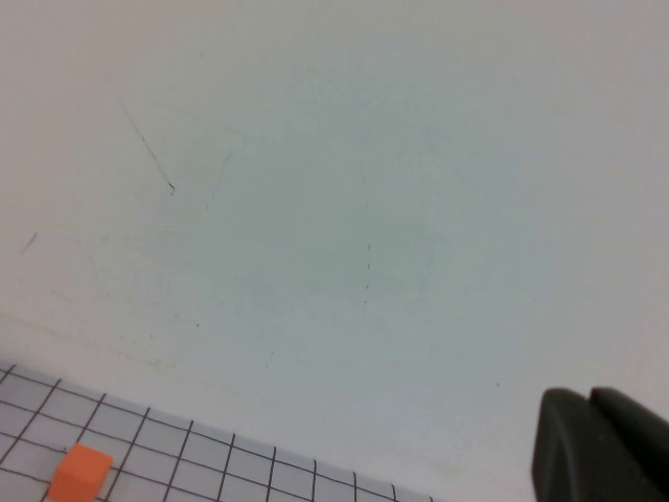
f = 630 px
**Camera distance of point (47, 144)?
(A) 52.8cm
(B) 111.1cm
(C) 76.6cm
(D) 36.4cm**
A

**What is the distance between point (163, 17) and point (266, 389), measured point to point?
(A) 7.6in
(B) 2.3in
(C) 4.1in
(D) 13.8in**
D

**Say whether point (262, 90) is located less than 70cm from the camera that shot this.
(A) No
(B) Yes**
B

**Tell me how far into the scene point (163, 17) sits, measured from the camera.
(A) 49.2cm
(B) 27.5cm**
A

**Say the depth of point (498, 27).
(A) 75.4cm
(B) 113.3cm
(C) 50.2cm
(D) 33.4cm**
C

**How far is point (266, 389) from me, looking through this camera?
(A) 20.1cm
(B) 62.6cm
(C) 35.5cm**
B

